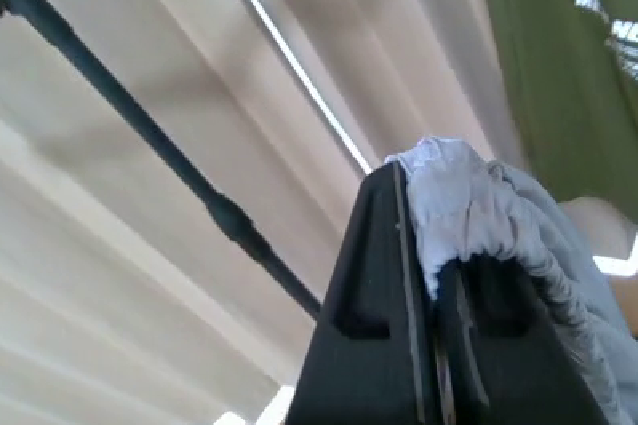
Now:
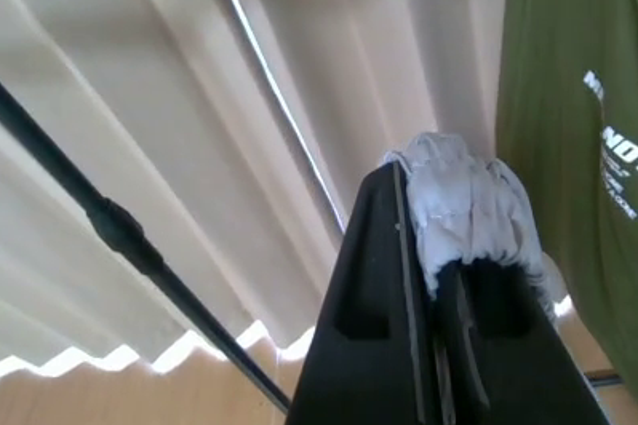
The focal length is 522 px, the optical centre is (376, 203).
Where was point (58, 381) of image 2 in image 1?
out of view
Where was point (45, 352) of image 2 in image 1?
out of view
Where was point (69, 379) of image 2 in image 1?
out of view
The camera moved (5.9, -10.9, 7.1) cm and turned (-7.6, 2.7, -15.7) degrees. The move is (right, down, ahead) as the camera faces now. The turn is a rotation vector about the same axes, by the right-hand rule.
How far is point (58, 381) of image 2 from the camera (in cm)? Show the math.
Same point in image 1: out of view, so can't triangulate
Depth ≈ 128.1 cm
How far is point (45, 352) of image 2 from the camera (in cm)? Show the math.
Same point in image 1: out of view, so can't triangulate
Depth ≈ 114.7 cm
